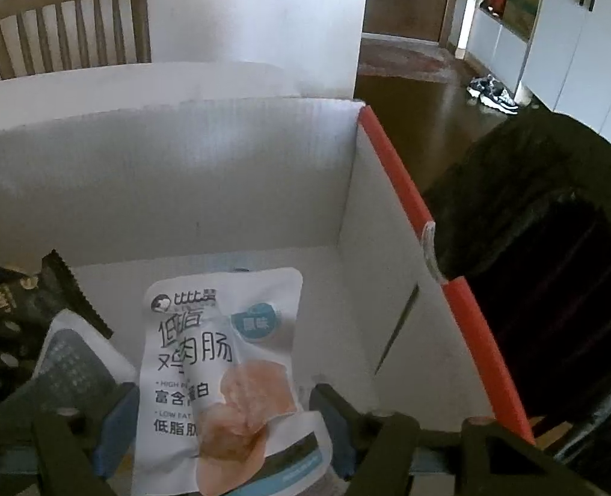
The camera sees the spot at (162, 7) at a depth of 100 cm.
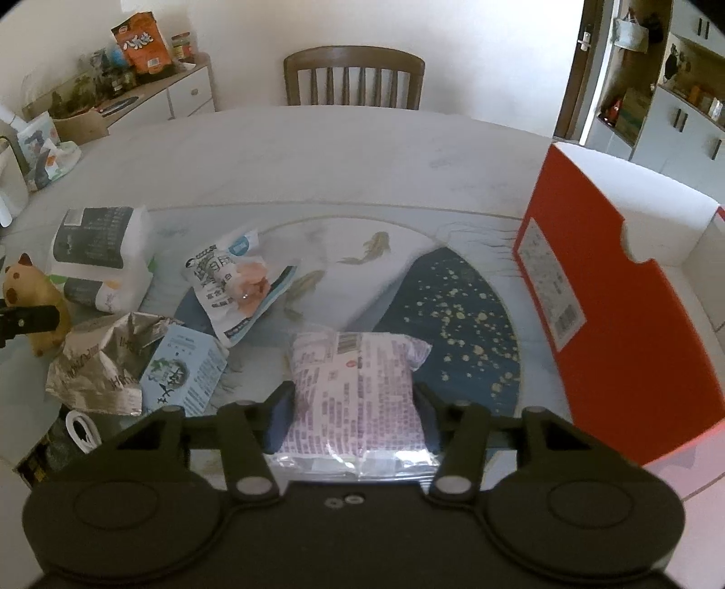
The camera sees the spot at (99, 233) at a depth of 20 cm.
